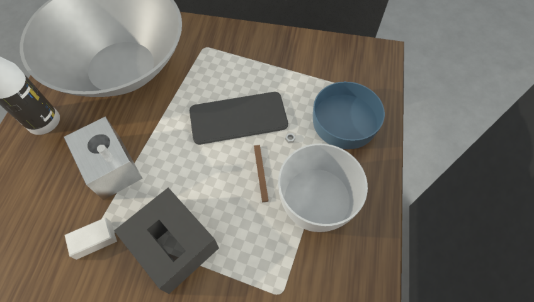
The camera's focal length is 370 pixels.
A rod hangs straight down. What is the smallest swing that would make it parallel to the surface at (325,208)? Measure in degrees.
90
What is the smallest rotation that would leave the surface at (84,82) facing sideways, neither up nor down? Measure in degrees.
41
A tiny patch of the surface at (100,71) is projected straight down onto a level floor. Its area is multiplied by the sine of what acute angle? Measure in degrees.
90
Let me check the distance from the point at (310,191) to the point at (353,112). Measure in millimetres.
150
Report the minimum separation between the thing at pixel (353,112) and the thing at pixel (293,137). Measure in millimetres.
33
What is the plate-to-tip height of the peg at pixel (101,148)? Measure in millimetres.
29
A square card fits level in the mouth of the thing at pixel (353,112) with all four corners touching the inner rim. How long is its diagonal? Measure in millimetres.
100
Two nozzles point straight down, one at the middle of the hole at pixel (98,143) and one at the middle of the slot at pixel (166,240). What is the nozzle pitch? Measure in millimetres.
161
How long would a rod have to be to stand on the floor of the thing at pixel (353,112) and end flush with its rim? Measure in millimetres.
27
